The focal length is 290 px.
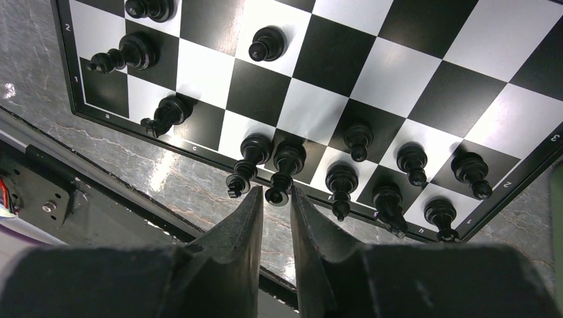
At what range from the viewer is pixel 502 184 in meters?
0.157

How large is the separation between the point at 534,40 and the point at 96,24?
8.39 inches

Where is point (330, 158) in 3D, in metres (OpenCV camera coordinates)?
(0.030, -0.001, 0.171)

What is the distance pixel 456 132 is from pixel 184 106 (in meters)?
0.151

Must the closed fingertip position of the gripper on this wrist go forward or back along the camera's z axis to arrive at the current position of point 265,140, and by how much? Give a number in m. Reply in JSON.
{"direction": "forward", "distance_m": 0.023}

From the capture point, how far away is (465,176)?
0.150m

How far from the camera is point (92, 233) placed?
301 millimetres

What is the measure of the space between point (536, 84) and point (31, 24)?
0.288 m

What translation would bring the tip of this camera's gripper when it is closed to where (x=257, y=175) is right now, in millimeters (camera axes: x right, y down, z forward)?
(-13, -7, 42)

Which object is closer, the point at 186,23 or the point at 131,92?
the point at 186,23

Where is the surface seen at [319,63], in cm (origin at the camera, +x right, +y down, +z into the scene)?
(1.9, -4.8, 14.2)

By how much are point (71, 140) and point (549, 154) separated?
1.065ft

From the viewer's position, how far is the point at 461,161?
0.501 feet

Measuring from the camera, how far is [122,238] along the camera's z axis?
0.294 metres

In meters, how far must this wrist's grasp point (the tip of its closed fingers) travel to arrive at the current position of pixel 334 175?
0.041

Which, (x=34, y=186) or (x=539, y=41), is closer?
(x=539, y=41)

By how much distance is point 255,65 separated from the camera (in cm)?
15.0

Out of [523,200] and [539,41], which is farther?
[523,200]

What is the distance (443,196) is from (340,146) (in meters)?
0.069

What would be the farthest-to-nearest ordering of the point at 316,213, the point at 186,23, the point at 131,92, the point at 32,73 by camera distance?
the point at 32,73 > the point at 131,92 > the point at 186,23 > the point at 316,213

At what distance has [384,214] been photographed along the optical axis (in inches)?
6.36

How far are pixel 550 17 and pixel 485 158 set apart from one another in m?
0.067

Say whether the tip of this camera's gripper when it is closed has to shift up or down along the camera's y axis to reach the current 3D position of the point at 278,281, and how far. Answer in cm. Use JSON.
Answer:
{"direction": "down", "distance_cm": 10.3}

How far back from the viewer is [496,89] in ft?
0.432

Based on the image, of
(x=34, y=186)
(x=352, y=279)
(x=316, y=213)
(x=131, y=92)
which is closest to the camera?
(x=352, y=279)

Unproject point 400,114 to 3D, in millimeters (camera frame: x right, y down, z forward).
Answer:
(62, -23, 148)

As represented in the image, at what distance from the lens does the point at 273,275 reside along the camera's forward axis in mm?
279
